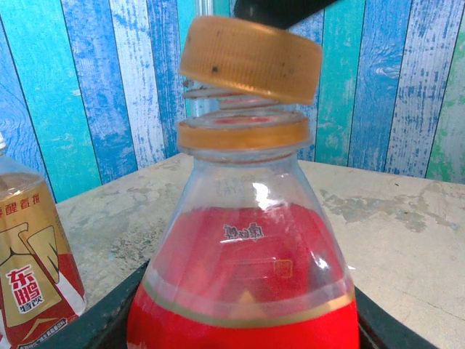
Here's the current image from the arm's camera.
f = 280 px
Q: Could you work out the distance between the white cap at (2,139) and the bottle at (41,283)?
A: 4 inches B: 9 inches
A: A: 4 inches
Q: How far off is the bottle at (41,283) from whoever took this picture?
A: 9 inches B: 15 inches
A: A: 9 inches
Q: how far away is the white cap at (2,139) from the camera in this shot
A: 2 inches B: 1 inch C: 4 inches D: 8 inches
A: D: 8 inches
